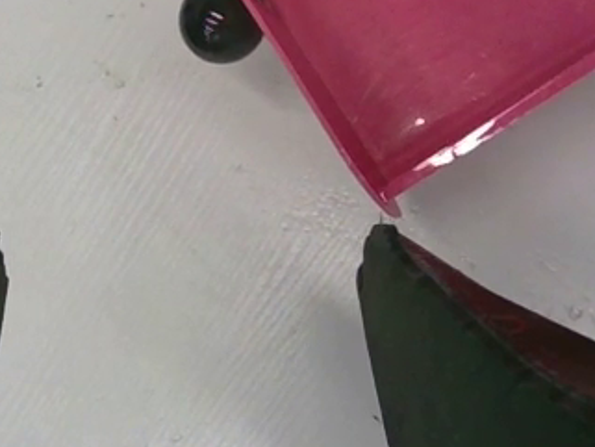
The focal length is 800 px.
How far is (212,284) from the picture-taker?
34.6 cm

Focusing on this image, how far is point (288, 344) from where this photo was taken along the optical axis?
338 millimetres

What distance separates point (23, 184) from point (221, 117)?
0.331 ft

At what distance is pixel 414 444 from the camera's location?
0.401 ft

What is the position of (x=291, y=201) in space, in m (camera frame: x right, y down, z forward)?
(-0.004, -0.010, 0.344)

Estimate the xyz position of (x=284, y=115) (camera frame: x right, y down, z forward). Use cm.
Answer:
(-0.7, -4.7, 34.9)

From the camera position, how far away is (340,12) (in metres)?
0.282

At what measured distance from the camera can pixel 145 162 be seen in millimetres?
357

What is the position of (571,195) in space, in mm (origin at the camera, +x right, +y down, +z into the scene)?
(105, -12, 328)

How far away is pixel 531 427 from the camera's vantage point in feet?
0.271

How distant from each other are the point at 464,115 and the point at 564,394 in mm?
195

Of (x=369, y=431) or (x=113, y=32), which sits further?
(x=113, y=32)

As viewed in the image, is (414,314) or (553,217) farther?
(553,217)

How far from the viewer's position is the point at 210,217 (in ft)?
1.146

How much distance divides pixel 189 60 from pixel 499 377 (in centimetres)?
29.3

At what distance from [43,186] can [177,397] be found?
115mm

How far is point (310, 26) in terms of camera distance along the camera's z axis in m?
0.283

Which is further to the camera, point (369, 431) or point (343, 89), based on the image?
point (369, 431)

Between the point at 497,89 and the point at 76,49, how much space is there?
202mm

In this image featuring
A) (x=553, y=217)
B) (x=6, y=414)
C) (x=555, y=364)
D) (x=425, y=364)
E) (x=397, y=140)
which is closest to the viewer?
(x=555, y=364)

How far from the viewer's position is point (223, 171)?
350mm

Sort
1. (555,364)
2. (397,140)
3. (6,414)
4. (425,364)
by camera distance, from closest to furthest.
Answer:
(555,364) → (425,364) → (397,140) → (6,414)
